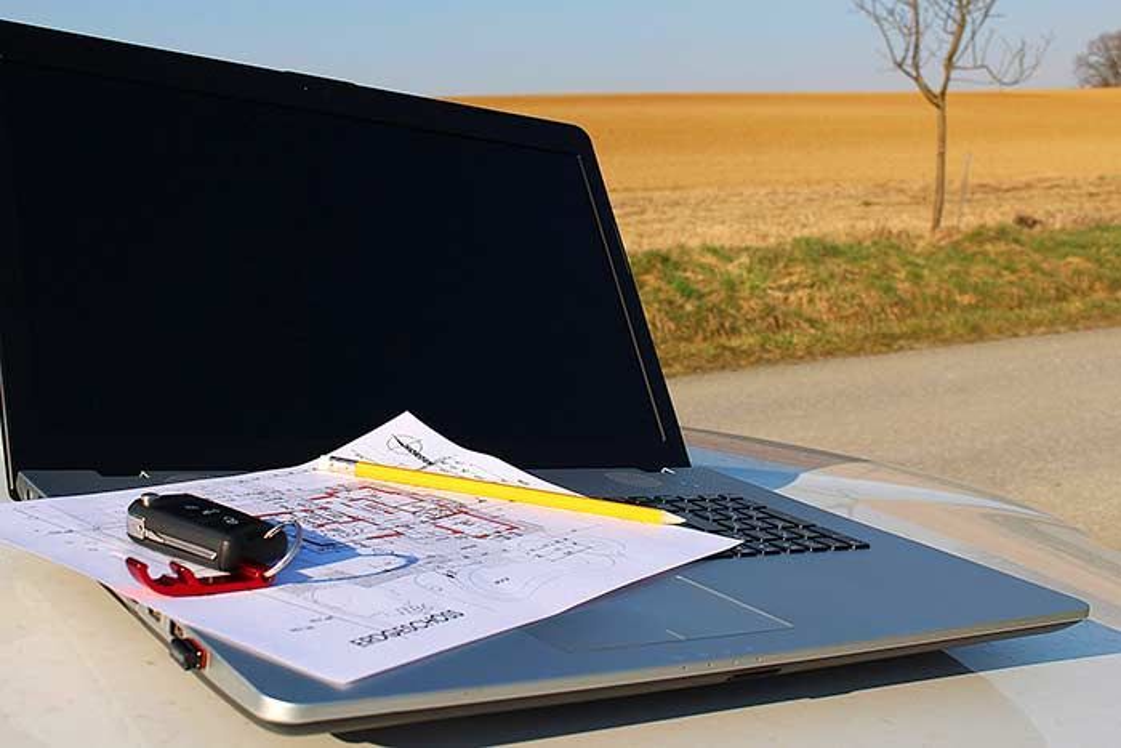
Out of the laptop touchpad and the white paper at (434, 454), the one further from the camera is the white paper.
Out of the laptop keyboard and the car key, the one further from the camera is the laptop keyboard.
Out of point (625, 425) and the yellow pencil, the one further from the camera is point (625, 425).
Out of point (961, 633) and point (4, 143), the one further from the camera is point (4, 143).
